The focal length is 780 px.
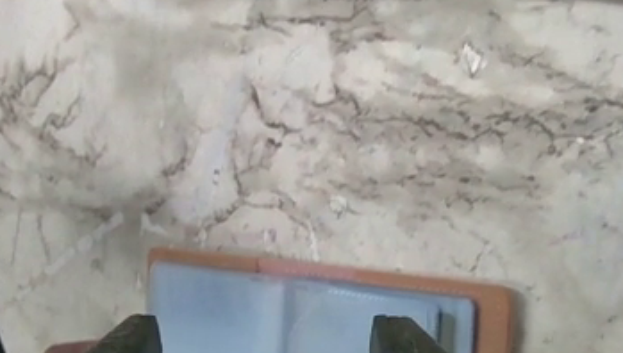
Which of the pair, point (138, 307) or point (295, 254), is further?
point (138, 307)

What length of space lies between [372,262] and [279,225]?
0.044m

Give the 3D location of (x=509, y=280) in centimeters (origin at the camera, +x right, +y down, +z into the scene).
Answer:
(6.2, 3.3, 24.1)

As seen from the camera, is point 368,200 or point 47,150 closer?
point 368,200

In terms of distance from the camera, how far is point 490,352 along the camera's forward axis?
0.237 m

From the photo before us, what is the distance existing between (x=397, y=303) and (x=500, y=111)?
0.231 ft

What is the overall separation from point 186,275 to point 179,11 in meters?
0.116

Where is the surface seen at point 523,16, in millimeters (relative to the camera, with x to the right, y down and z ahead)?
(66, -50, 247)

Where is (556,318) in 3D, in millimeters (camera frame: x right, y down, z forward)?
(74, 43, 231)

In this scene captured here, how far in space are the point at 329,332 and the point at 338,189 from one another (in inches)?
2.05

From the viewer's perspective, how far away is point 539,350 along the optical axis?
23.3 cm

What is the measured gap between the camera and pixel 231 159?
0.312 metres

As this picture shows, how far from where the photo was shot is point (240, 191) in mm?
309

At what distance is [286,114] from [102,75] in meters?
0.112

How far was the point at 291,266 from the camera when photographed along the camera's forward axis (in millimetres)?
289

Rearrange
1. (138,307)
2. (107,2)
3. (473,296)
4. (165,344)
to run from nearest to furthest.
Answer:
(473,296) → (165,344) → (138,307) → (107,2)

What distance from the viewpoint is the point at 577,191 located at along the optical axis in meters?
0.231

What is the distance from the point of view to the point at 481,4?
25.5 centimetres

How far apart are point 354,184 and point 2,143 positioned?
0.222 metres

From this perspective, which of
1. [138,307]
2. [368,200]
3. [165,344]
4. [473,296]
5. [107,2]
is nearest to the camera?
[473,296]

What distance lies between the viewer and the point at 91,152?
0.364 meters

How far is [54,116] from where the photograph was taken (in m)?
0.383

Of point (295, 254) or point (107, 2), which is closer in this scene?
point (295, 254)
